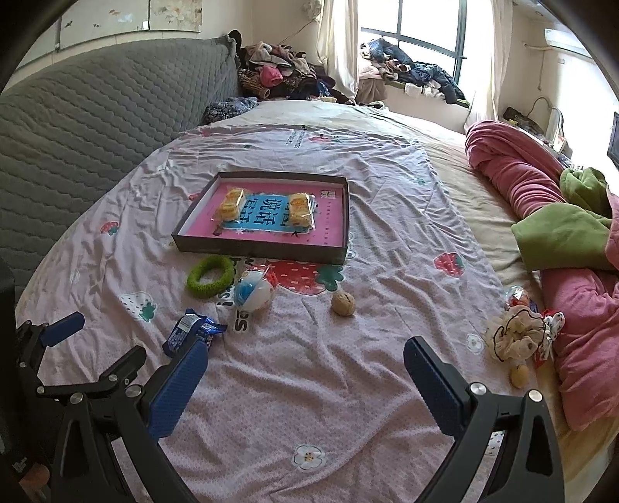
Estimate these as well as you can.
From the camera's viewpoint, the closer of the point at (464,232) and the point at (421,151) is the point at (464,232).
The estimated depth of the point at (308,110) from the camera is 1122 millimeters.
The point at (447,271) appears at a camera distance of 354 millimeters.
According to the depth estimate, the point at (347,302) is 293 millimeters from the camera.
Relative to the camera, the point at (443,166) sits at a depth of 677 millimeters.
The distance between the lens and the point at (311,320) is 291 millimeters.
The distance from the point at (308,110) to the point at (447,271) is 1208 millimeters.
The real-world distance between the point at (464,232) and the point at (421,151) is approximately 466 millimeters.
